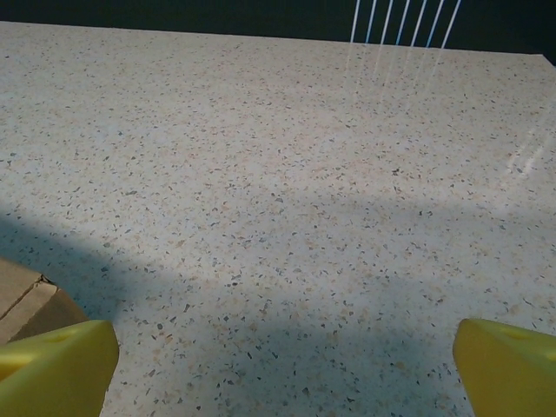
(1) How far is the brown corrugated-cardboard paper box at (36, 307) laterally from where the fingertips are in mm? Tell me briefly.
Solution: 90 millimeters left, roughly.
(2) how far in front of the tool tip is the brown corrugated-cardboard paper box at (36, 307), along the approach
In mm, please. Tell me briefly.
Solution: About 26 millimeters.
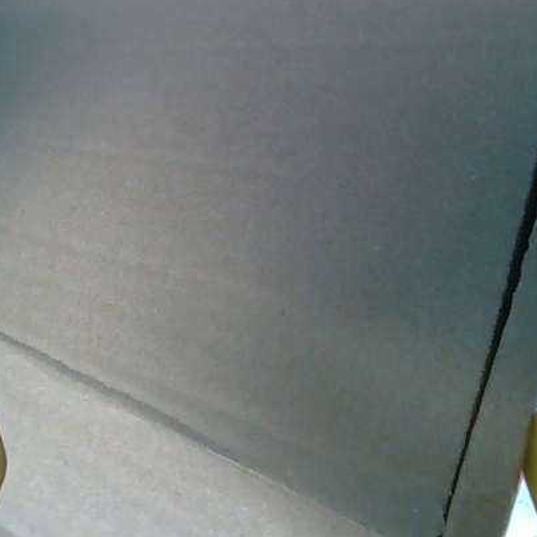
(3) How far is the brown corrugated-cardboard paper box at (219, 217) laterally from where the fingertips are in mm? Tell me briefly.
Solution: 12 millimeters left, roughly.
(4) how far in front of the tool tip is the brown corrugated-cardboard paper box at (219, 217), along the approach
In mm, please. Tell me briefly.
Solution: About 77 millimeters.
